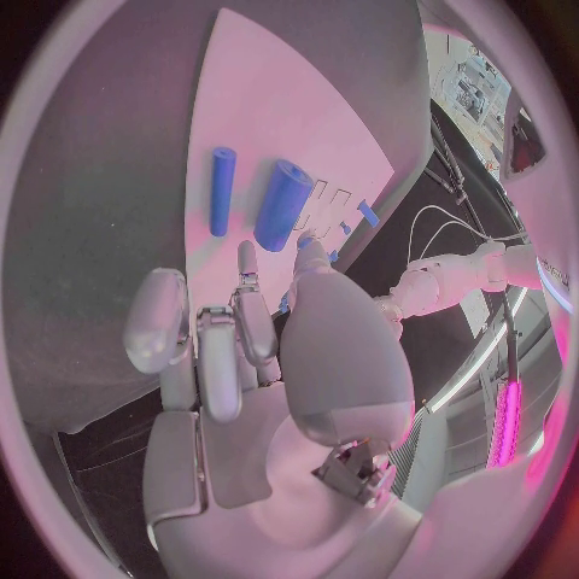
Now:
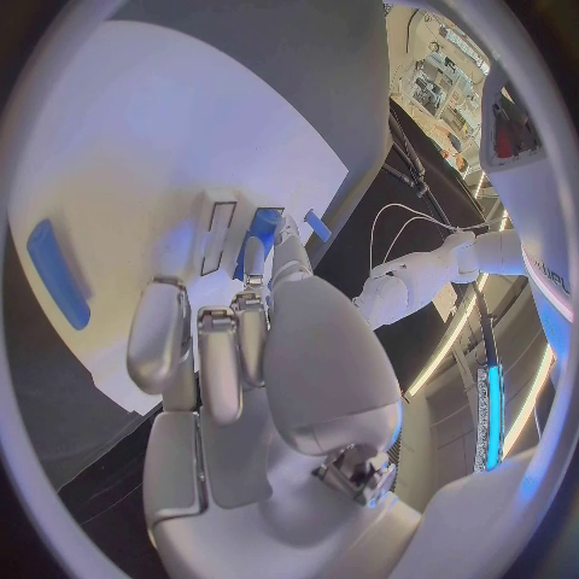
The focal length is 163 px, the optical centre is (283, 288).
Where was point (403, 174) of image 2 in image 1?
[443, 179]
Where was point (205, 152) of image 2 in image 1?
[317, 141]
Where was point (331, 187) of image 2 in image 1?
[379, 182]
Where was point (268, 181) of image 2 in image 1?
[342, 168]
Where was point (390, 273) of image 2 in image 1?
[424, 268]
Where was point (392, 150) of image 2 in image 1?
[434, 155]
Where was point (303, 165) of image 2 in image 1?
[364, 161]
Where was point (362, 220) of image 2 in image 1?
[403, 219]
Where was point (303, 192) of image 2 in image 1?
[361, 182]
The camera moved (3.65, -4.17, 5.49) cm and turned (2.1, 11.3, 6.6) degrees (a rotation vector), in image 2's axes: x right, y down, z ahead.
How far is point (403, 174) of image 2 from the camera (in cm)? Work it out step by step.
Same point in image 1: (443, 179)
Lens distortion: too large to triangulate
Depth by eye ~ 50.6 cm
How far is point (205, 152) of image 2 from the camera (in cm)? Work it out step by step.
Same point in image 1: (317, 141)
Lens distortion: too large to triangulate
Depth by eye ~ 7.2 cm
